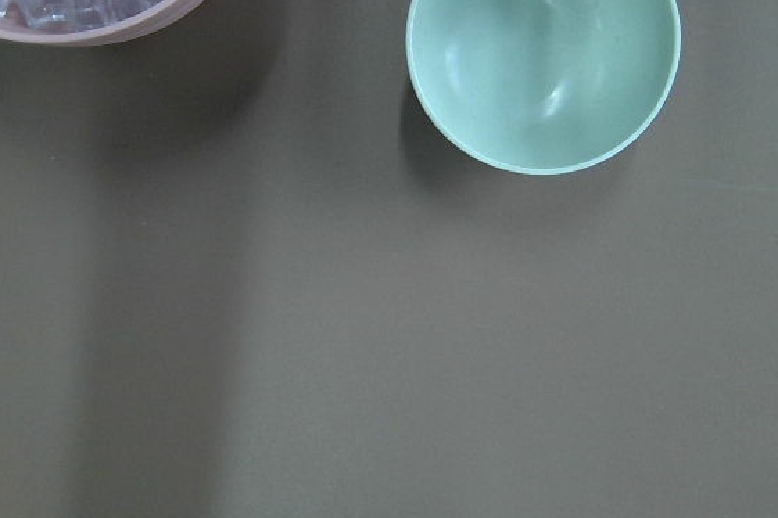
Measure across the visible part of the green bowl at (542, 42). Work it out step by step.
Actual size ≈ 13.6 cm
Edge pixels: (407, 38), (680, 38)
Size in pixels = 680 - 407 = 273 px
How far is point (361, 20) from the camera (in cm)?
37.8
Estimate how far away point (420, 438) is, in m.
0.38
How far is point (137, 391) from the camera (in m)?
0.38
